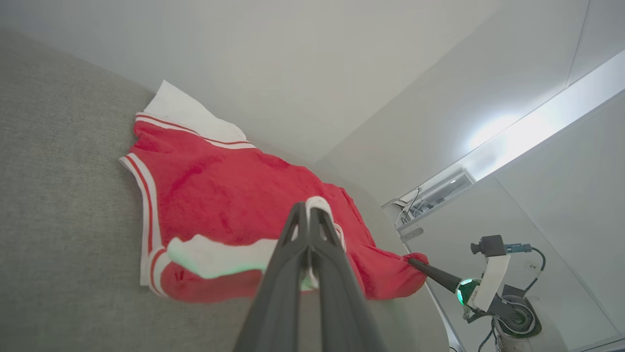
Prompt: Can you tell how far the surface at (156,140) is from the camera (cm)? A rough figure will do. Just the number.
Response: 24

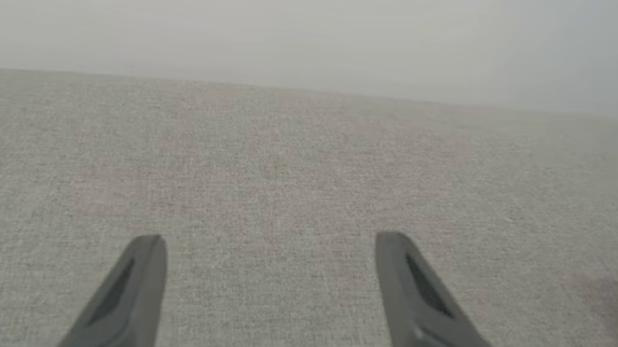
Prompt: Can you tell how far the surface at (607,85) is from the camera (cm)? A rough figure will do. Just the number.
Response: 69

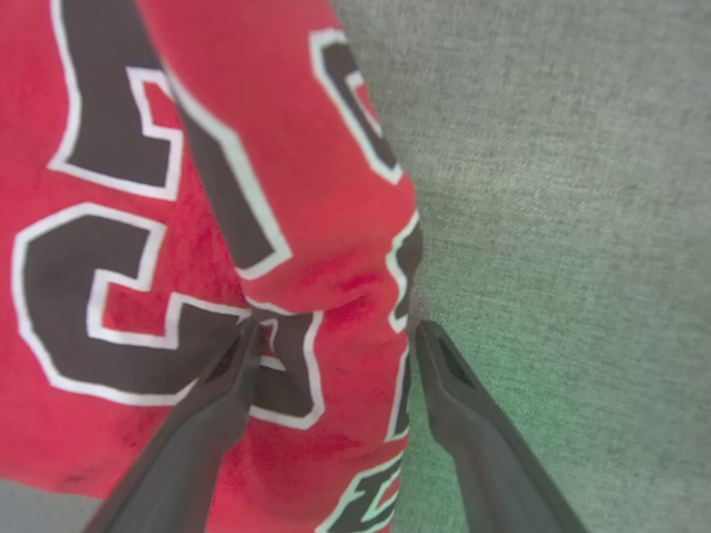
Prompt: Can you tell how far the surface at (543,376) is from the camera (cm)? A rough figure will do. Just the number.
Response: 11

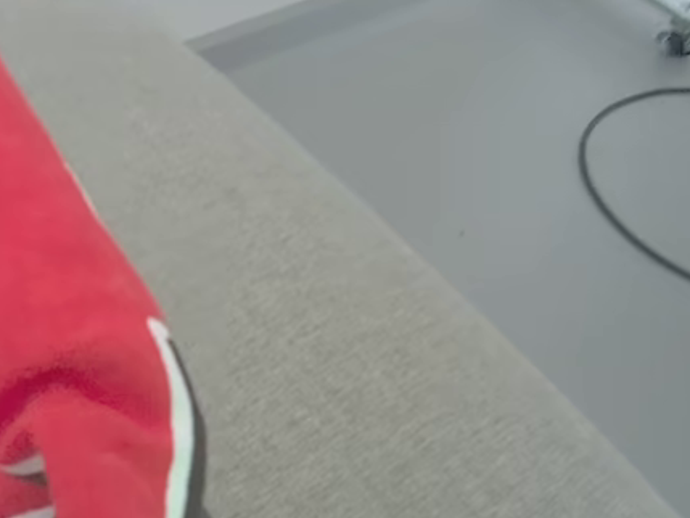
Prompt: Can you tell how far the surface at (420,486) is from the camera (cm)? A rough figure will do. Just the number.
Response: 23

